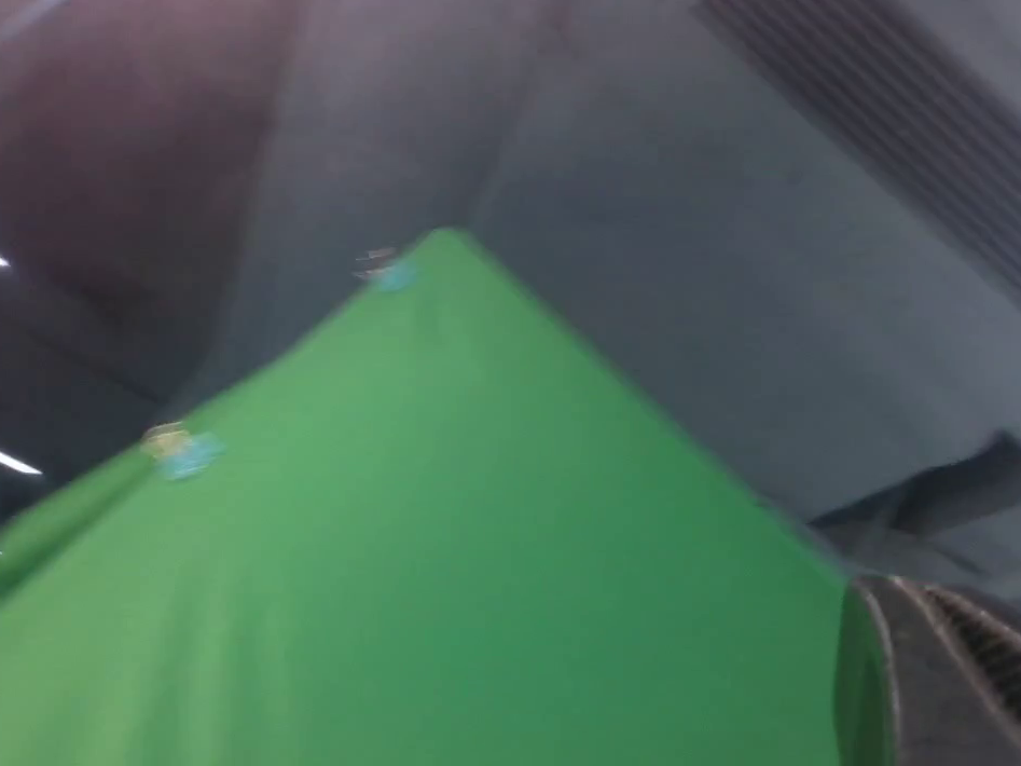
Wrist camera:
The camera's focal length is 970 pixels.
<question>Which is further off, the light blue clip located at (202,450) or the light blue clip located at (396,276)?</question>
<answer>the light blue clip located at (396,276)</answer>
